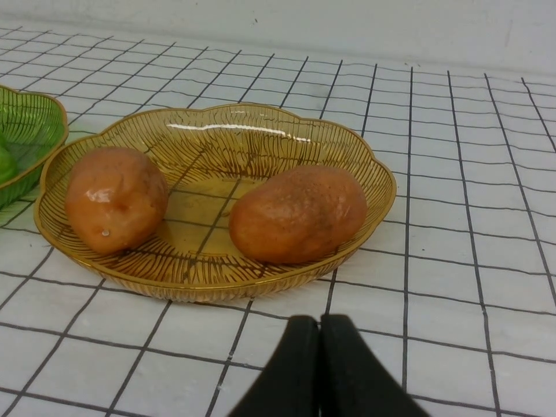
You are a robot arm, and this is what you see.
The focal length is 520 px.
- Depth estimate for point (409, 88), please.
- Its depth is about 0.653 m.
- whats closer to the camera point (349, 225) or point (168, 158)
- Point (349, 225) is nearer.
- In terms of distance to the camera, which is greater: point (539, 84) or point (398, 174)?
- The more distant is point (539, 84).
- Along the viewing direction, how far away is point (81, 33)?
- It's about 0.800 m away.
